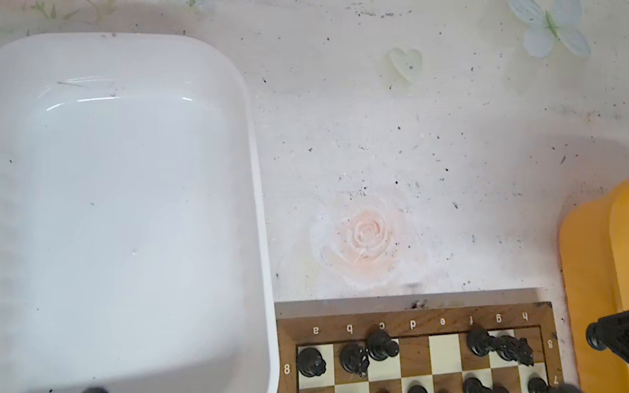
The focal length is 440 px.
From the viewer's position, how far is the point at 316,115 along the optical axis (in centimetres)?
37.5

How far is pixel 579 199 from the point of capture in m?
0.42

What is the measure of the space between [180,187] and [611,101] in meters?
0.45

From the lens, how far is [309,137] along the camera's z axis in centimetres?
36.9

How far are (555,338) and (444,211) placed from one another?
13.3cm

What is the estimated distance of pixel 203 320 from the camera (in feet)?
1.06

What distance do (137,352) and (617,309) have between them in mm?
348

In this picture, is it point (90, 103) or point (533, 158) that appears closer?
point (90, 103)

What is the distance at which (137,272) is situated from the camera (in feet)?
1.04

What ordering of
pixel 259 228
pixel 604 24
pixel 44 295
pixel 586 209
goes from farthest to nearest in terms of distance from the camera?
pixel 604 24 > pixel 586 209 > pixel 44 295 > pixel 259 228

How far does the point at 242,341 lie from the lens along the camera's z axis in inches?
12.64

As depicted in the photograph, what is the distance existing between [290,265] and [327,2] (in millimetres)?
225

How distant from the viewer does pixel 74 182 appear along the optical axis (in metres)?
0.32

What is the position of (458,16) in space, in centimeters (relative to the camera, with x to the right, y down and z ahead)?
(14.6, -17.2, 43.3)

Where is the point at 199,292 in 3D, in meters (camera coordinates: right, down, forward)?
(-0.081, 0.062, 0.324)

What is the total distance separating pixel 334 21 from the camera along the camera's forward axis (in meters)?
0.40

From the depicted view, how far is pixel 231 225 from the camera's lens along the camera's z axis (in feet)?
1.10

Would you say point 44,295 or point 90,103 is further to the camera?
point 90,103

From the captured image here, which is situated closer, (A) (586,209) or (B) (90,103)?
(B) (90,103)

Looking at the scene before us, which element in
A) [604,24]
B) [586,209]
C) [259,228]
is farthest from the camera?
[604,24]

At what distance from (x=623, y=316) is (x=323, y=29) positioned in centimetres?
30.6

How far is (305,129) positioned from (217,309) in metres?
0.15

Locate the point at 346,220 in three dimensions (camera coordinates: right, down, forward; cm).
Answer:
(2.6, 1.7, 36.3)
